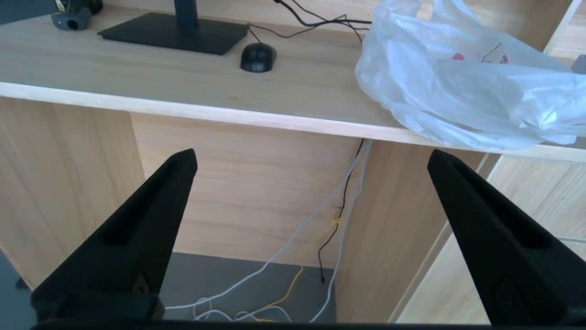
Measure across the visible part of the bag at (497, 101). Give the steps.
Actual size ≈ 24.8 cm
Edges: (372, 26), (567, 144)
Size in the image = √((567 - 372)² + (144 - 26)²) = 228 px
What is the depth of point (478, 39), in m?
0.447
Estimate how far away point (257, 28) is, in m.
0.677
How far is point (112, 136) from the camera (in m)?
0.845
